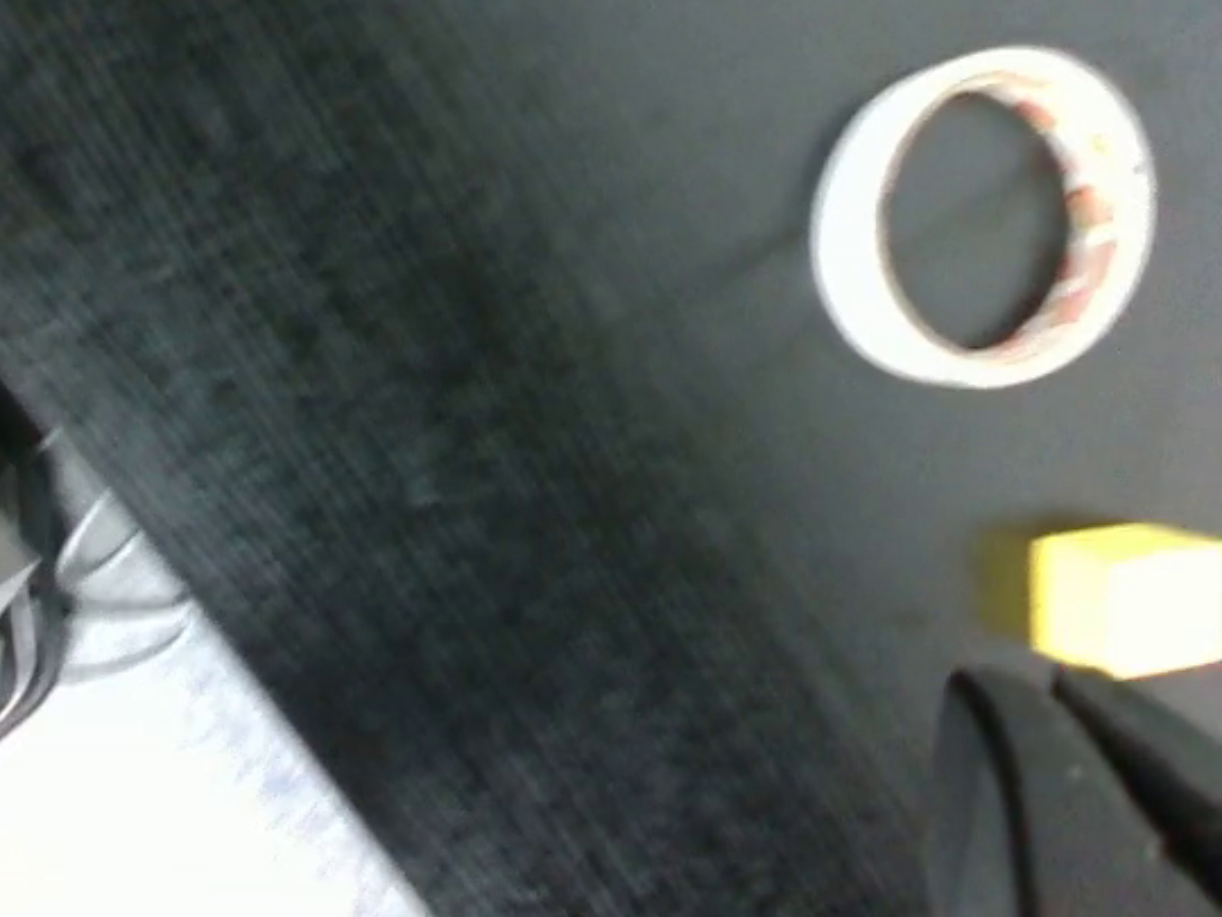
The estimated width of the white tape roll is 10 cm.
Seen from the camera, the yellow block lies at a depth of 41 cm.
